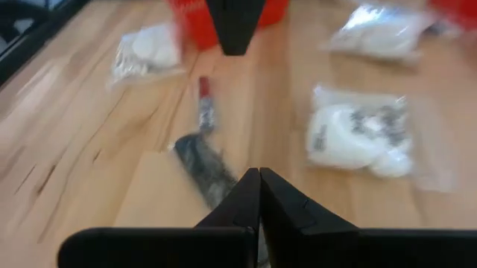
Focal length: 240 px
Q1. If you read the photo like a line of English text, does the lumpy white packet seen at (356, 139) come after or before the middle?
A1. After.

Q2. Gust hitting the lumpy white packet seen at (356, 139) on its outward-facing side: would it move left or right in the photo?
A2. Left.

